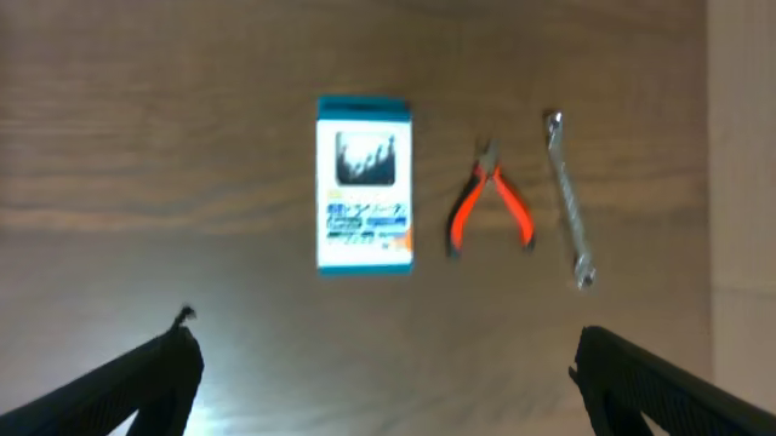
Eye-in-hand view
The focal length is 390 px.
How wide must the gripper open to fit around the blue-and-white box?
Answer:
Roughly 76 mm
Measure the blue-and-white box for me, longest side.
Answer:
Roughly 147 mm
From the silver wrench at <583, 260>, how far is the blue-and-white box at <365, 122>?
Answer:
Roughly 236 mm
